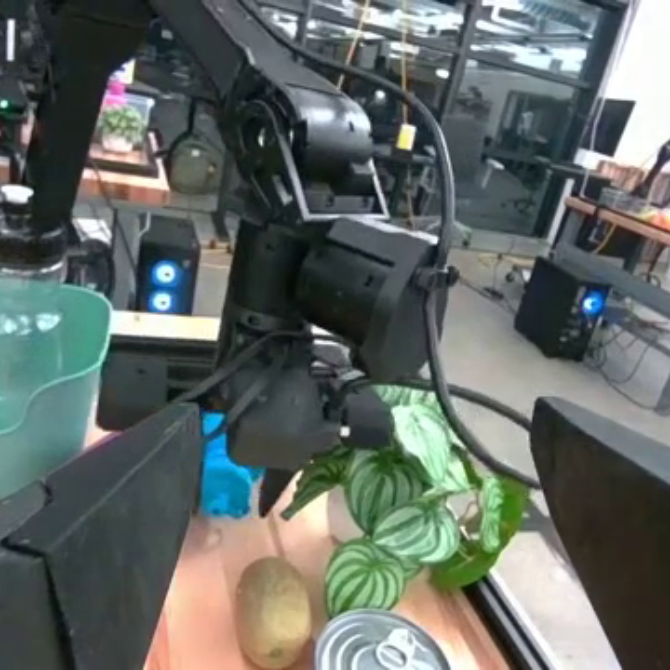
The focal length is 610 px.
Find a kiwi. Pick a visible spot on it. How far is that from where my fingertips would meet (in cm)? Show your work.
Where the fingertips would meet: pixel (380, 438), depth: about 10.9 cm
Kiwi: pixel (272, 611), depth: about 37.6 cm
Ahead = object depth - fingertip depth = 37.6 - 10.9 = 26.7 cm
Right of the fingertips: about -4.1 cm
Down from the fingertips: about 15.4 cm
Distance = sqrt(ahead^2 + right^2 + down^2) = sqrt(26.7^2 + (-4.1)^2 + 15.4^2) = 31.1 cm
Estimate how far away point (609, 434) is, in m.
0.088
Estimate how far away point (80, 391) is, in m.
0.444
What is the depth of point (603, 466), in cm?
8.4
